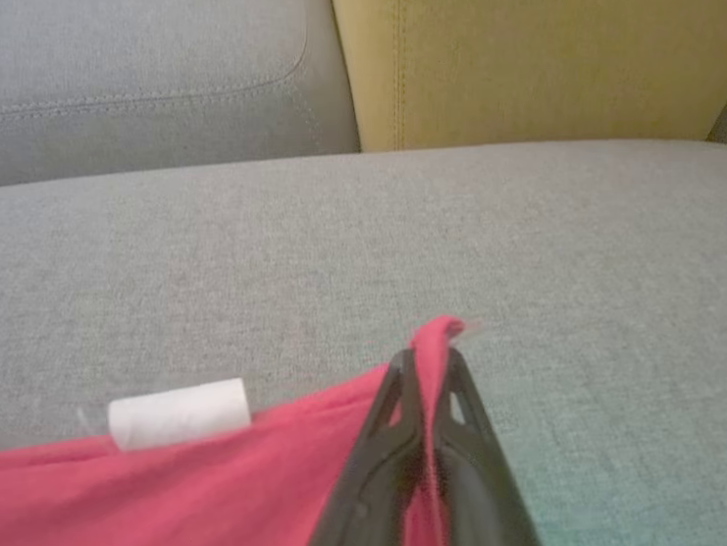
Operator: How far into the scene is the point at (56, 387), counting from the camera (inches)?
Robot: 6.5 inches
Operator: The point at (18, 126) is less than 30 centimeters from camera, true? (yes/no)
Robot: no
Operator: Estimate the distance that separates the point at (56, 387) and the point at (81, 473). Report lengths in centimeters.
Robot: 3.4 centimeters
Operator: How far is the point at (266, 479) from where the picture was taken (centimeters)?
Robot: 13.6 centimeters
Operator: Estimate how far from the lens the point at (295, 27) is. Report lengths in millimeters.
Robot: 458 millimeters
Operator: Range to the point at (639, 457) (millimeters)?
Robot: 139 millimeters
